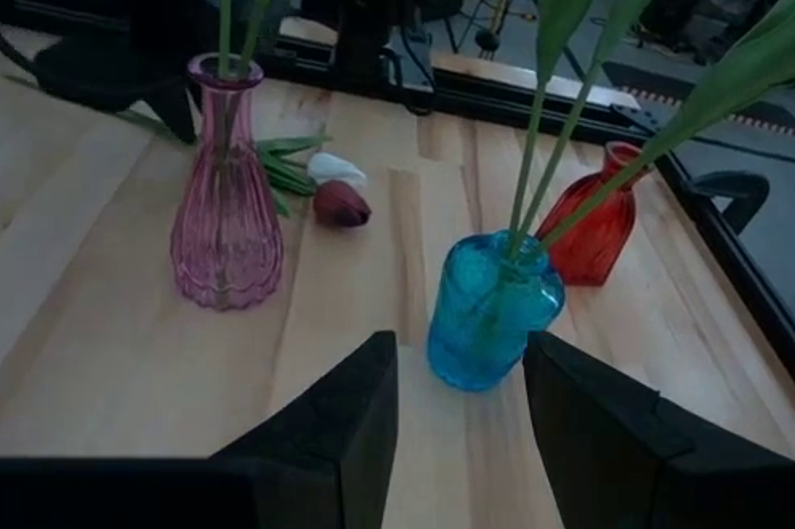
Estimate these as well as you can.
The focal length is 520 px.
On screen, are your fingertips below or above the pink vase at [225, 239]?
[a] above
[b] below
[b]
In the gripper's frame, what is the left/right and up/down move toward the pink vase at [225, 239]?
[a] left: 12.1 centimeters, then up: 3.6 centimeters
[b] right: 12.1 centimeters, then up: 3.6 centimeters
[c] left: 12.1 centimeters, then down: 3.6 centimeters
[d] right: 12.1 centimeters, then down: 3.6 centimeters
[c]
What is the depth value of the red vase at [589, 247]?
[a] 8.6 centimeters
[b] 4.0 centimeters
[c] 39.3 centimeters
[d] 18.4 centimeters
[c]
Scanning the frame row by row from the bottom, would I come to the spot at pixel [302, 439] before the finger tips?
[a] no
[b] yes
[b]
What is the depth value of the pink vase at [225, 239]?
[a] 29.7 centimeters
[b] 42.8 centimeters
[a]
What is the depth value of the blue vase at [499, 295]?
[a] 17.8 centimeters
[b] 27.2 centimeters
[b]
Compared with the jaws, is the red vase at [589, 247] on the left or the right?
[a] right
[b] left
[a]
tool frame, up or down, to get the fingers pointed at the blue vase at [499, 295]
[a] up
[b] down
[b]
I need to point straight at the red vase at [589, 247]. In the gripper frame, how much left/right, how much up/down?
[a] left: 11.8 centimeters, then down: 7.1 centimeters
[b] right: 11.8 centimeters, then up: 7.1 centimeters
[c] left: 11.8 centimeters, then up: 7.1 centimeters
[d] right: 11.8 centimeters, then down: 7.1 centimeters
[d]
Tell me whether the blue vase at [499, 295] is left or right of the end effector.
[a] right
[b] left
[a]
